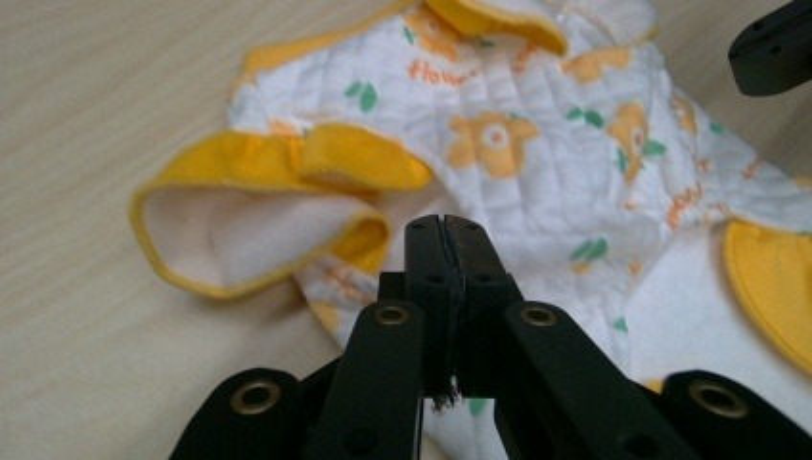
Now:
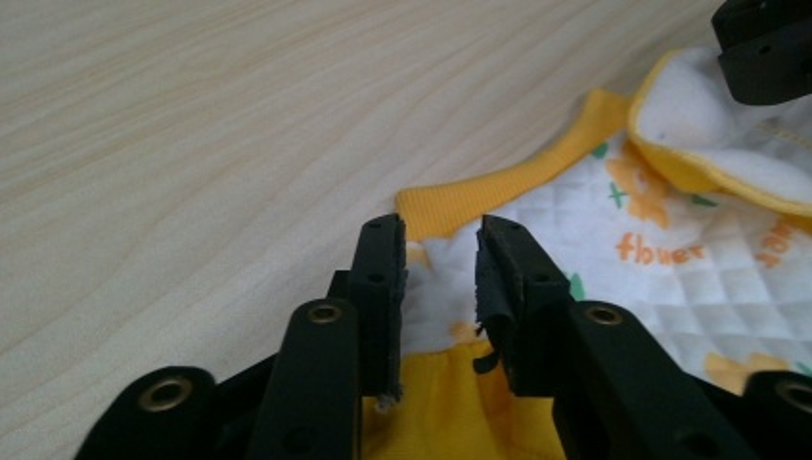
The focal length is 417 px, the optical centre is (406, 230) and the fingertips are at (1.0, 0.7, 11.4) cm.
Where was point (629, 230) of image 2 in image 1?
[418, 58]
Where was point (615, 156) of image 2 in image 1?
[412, 11]
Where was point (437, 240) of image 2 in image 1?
[263, 73]
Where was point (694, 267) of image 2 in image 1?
[469, 83]
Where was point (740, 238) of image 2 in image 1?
[505, 61]
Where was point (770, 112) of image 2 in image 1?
out of view
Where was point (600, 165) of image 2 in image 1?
[398, 16]
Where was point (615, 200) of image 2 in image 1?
[408, 38]
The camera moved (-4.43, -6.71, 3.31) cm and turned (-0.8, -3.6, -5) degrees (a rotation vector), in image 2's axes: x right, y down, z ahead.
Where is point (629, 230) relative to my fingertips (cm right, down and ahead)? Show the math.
Match in image 1: (418, 58)
Lens distortion: small
With the camera's turn undone = (418, 58) rotated by (0.8, 3.6, 5) degrees = (460, 53)
Disparity in y = 53 - 230 = -177 px
Pixels from centre = 53 - 230 = -177 px
Depth = (focal length · move down - pixels from centre · move ahead) / disparity = (417 · (-6.71) - (-177) · 3.31) / (-177) = (-2798.07 - (-585.87)) / (-177) = -2212.2 / (-177) = 12.5 cm
Right of the camera = (x - centre x) · depth / focal length = (629 - 406) · 12.5 / 417 = 6.7 cm
Down from the camera = (y - centre y) · depth / focal length = (230 - 230) · 12.5 / 417 = 0.0 cm
From the fingertips = (right, down, depth) - fingertips = (6.7, 0.0, 12.5) - (1.0, 0.7, 11.4) = (5.7, -0.7, 1.1) cm
Would closing now pinch that exact spot? no
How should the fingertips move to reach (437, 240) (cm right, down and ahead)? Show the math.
Match in image 1: (263, 73)
Lens distortion: small
With the camera's turn undone = (263, 73) rotated by (0.8, 3.6, 5) degrees = (305, 59)
Disparity in y = 59 - 240 = -181 px
Pixels from centre = 59 - 230 = -171 px
Depth = (focal length · move down - pixels from centre · move ahead) / disparity = (417 · (-6.71) - (-171) · 3.31) / (-181) = (-2798.07 - (-566.01)) / (-181) = -2232.06 / (-181) = 12.3 cm
Right of the camera = (x - centre x) · depth / focal length = (437 - 406) · 12.3 / 417 = 0.9 cm
Down from the camera = (y - centre y) · depth / focal length = (240 - 230) · 12.3 / 417 = 0.3 cm
From the fingertips = (right, down, depth) - fingertips = (0.9, 0.3, 12.3) - (1.0, 0.7, 11.4) = (-0.1, -0.4, 0.9) cm
Would closing now pinch that exact spot? maybe
